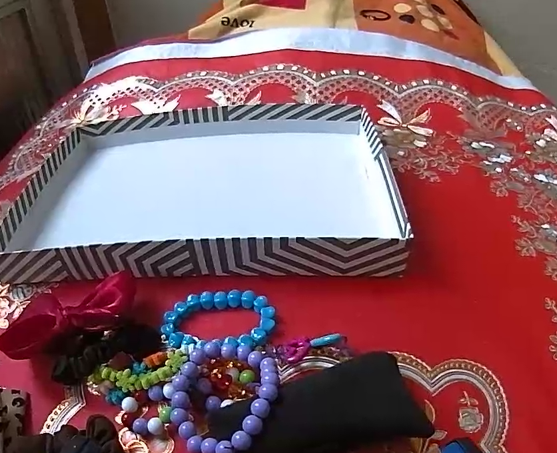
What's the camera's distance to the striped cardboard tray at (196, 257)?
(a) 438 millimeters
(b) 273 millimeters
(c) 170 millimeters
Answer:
b
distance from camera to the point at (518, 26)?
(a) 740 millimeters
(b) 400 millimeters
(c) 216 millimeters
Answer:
a
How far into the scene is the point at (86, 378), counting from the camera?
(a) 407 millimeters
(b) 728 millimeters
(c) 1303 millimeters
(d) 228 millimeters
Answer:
d
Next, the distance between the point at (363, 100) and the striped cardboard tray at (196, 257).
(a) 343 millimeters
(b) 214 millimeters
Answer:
a
